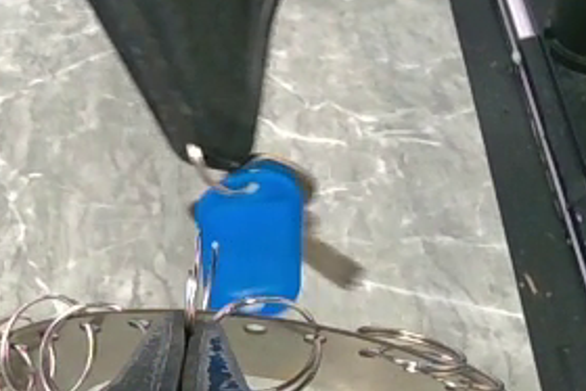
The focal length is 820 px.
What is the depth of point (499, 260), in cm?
41.8
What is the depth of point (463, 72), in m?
0.49
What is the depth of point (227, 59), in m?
0.15
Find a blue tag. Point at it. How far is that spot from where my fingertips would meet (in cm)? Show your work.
Where the fingertips would meet: at (192, 338), depth ≈ 14.9 cm
Blue tag: at (250, 226), depth ≈ 16.8 cm
Forward = object depth − fingertip depth = 16.8 − 14.9 = 1.9 cm
Right of the fingertips ≈ 1.1 cm
Down from the fingertips ≈ -2.1 cm
Straight-line distance = √(forward² + right² + down²) = √(1.9² + 1.1² + (-2.1)²) = 3.0 cm
